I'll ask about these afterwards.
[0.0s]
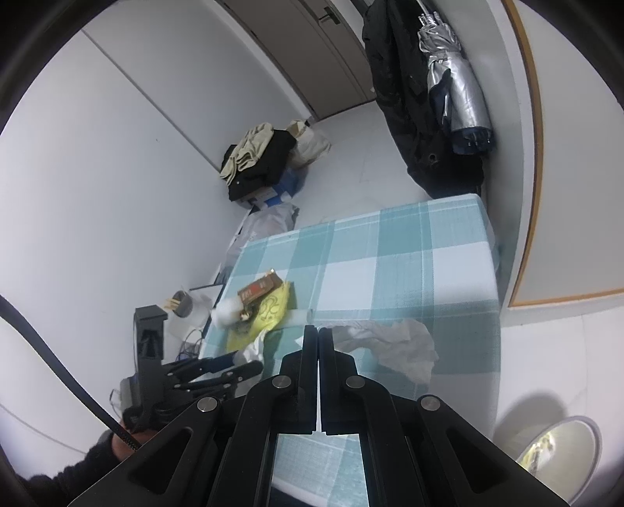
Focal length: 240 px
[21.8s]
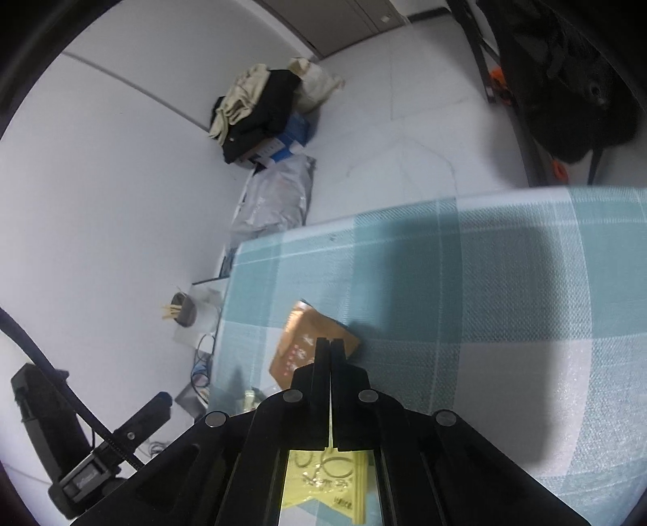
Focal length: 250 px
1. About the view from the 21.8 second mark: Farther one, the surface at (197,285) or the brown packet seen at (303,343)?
The surface at (197,285)
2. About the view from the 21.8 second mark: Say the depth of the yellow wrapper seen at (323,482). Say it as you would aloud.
Ten centimetres
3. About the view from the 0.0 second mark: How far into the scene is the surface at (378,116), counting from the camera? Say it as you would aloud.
One hundred fifty-two centimetres
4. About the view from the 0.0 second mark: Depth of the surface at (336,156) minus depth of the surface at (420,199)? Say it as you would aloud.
Fifty-six centimetres
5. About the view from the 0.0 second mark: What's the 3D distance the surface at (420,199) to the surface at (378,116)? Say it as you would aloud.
One hundred eleven centimetres
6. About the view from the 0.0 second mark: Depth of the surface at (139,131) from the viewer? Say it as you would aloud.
Eighty centimetres
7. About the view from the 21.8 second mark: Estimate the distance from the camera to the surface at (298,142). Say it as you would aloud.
One hundred three centimetres
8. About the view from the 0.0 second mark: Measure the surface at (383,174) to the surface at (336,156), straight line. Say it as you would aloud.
Forty-eight centimetres
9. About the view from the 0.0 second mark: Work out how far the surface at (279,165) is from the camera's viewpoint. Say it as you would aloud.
One hundred fifteen centimetres
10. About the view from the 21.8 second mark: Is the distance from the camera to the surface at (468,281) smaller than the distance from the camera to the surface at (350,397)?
No
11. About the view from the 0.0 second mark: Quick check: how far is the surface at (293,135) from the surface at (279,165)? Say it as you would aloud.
Forty-five centimetres
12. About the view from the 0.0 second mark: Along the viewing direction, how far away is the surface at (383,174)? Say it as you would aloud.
One hundred eight centimetres
